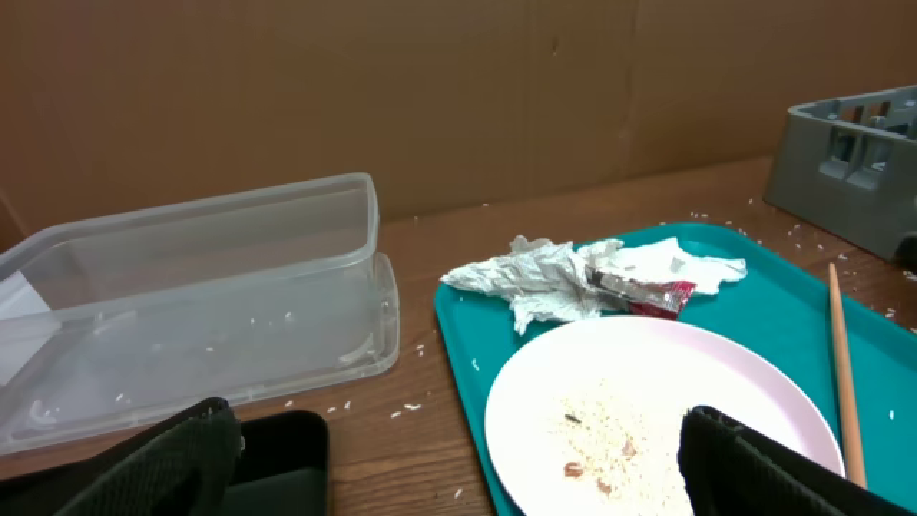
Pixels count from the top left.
the white plate near x=661, y=356 sideways correction: 0.139 meters to the right
the teal tray near x=768, y=310 left/right from fingers: 0.246 meters to the right
the teal tray near x=768, y=310 depth along approach from the fingertips: 0.243 meters
the white plate near x=661, y=356 depth along approach from the fingertips: 0.188 meters
